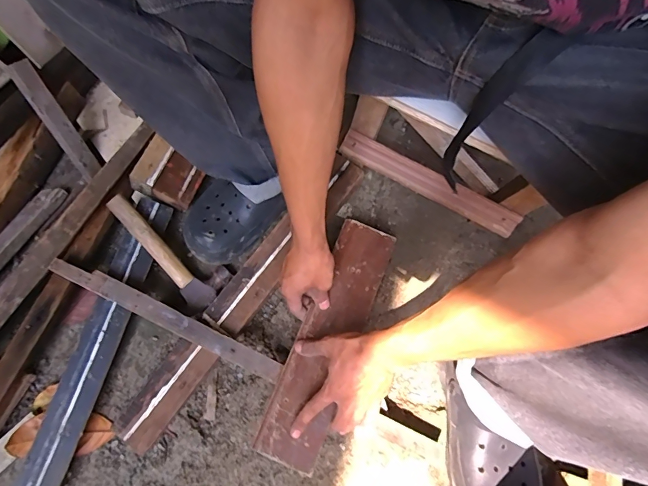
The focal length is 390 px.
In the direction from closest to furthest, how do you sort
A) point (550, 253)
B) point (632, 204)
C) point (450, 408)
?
point (632, 204) → point (550, 253) → point (450, 408)

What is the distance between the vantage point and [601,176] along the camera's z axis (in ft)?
1.066

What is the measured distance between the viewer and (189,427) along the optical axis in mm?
563

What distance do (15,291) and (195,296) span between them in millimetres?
248

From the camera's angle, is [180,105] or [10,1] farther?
[10,1]

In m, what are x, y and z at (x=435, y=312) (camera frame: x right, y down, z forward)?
(0.100, 0.064, 0.372)

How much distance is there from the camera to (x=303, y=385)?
531 mm

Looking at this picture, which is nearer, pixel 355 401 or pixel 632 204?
pixel 632 204

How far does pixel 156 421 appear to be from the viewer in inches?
20.59

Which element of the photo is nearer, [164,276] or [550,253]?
[550,253]

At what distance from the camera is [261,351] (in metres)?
0.617

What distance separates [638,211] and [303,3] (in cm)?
24.6

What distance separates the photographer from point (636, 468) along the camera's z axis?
337 millimetres

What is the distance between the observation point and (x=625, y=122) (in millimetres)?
298

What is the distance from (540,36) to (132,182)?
552 mm

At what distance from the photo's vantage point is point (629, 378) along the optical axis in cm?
32.7

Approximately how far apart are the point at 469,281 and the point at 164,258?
1.431ft

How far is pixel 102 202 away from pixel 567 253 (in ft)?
1.949

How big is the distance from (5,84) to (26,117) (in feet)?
0.326

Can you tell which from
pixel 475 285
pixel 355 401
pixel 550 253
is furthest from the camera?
pixel 355 401

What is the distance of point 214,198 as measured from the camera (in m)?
0.617

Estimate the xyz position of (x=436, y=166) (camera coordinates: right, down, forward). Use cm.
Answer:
(20.6, -14.2, 75.9)

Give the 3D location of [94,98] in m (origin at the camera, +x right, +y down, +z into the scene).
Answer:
(-0.420, -0.262, 0.682)
